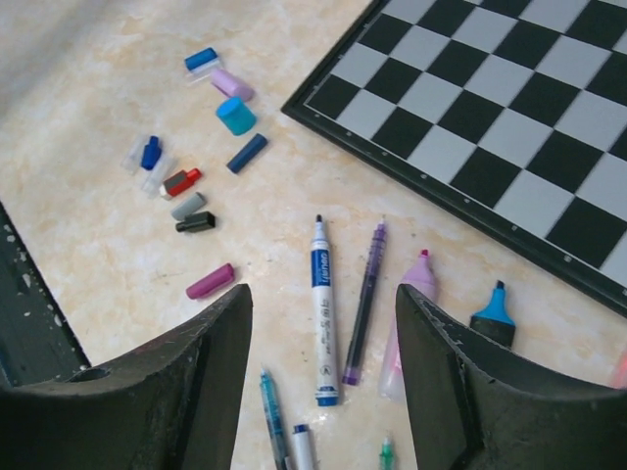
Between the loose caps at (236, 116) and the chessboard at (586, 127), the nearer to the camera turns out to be the chessboard.
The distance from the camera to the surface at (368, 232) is 320 millimeters.
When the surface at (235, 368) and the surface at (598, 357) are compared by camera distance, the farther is the surface at (598, 357).
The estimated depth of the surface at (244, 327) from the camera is 137 millimeters.
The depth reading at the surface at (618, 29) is 285 millimeters.
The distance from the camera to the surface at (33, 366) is 382 millimeters.
